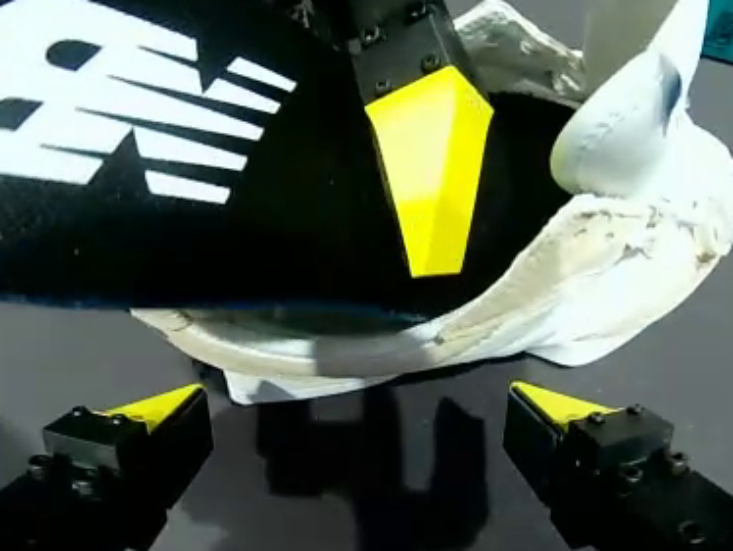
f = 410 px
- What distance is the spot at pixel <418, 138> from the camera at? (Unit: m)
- ~0.076 meters.
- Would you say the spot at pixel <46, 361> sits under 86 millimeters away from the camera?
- No.
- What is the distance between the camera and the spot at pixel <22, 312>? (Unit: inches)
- ~7.5 inches.
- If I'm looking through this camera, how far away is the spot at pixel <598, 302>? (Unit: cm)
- ~13.0 centimeters.
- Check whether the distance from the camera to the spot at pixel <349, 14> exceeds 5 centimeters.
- Yes.
